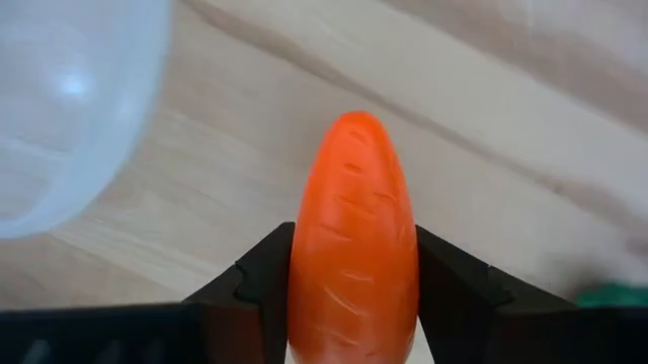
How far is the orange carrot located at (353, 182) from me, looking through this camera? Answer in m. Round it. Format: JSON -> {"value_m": 0.08}
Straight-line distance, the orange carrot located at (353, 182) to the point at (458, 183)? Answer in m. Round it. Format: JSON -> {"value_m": 0.11}
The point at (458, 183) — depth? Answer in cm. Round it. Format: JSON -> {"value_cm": 17}
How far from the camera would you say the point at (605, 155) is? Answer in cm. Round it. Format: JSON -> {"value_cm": 16}
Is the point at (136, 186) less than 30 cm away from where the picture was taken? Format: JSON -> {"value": true}
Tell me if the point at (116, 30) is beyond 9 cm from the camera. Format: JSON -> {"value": true}
